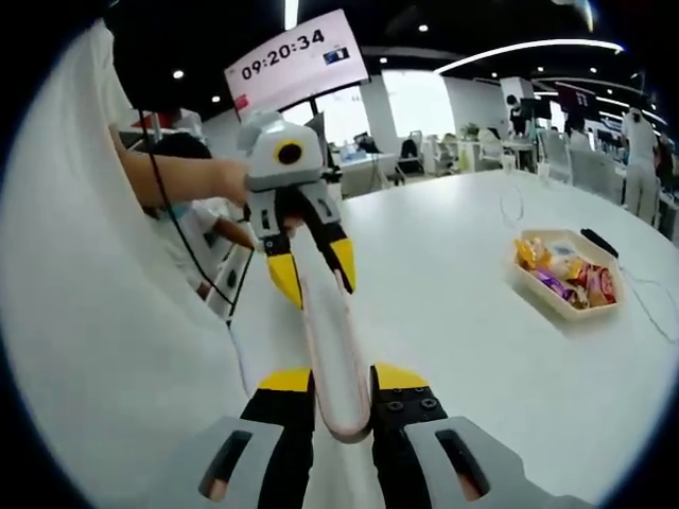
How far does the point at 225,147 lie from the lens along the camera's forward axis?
3.791m

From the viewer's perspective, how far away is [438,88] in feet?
12.571

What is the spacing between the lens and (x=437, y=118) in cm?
419.3

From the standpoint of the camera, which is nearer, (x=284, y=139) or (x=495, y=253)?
(x=284, y=139)

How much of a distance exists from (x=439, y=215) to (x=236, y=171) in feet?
1.416

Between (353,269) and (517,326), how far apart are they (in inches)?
7.64

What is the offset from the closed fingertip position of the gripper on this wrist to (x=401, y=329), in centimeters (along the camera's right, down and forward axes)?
(5.3, 2.0, 11.1)

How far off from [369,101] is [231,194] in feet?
16.826

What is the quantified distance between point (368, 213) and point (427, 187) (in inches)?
11.77

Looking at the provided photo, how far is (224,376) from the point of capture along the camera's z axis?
19.1 centimetres

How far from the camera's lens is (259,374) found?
0.221 metres

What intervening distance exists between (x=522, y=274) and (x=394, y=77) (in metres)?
5.567

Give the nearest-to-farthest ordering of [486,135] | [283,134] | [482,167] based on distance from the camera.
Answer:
[283,134] < [486,135] < [482,167]

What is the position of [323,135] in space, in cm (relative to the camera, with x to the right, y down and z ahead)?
(-8.0, -49.3, 76.9)

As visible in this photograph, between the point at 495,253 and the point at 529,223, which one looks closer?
the point at 495,253

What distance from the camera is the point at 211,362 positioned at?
188 mm

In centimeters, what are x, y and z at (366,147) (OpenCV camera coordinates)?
(46.2, -231.5, 411.3)

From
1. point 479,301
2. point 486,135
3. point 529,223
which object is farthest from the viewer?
point 486,135

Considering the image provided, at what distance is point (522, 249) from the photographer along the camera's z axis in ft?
0.778

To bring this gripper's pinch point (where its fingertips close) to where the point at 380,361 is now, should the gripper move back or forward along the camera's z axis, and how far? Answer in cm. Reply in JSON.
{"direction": "forward", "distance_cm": 8.1}

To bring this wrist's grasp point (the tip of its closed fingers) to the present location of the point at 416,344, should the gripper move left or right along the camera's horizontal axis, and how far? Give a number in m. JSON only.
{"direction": "right", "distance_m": 0.065}

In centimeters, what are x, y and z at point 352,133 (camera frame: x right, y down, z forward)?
(19.5, -278.0, 426.1)

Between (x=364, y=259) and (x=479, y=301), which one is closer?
(x=479, y=301)

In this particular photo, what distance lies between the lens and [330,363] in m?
0.219

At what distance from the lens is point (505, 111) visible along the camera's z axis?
390.0cm

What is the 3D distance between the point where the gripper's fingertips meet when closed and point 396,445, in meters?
0.079

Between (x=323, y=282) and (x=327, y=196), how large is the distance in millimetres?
162
